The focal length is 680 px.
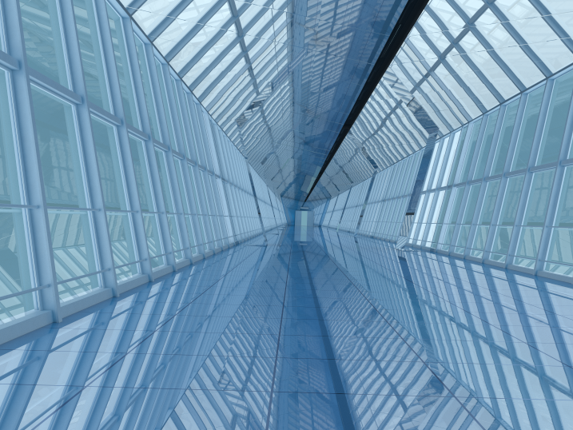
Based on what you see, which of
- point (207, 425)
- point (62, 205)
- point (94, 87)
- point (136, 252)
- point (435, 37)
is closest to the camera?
point (207, 425)

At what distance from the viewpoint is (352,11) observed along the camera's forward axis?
8971 mm

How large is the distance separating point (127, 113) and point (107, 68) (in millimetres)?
14843

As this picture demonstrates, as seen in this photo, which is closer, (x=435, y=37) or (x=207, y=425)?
(x=207, y=425)

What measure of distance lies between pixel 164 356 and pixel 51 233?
21166 millimetres

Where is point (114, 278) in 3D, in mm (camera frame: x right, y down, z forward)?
(-1950, 662, 8407)

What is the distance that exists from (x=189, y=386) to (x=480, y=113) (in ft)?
63.6

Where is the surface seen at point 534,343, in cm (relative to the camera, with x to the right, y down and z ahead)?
(204, 101, 605)

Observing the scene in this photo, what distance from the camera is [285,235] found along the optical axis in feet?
138

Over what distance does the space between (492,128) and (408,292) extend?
29.2 m

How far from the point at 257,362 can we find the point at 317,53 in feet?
25.8

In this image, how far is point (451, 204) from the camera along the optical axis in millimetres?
24347

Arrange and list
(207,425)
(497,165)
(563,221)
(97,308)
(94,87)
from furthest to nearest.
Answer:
1. (497,165)
2. (563,221)
3. (94,87)
4. (97,308)
5. (207,425)

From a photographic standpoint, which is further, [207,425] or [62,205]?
[62,205]

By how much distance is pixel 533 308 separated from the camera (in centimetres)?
858

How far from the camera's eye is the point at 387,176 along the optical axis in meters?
44.0

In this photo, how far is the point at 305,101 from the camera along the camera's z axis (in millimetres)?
17362

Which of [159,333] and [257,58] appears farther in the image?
[257,58]

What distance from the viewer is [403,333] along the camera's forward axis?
6.36 m

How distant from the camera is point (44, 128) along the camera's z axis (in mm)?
27289

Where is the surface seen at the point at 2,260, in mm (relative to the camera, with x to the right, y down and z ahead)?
(-10644, 1494, 27723)

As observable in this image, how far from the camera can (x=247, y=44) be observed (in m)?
12.5

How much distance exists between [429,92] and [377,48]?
17.7 feet
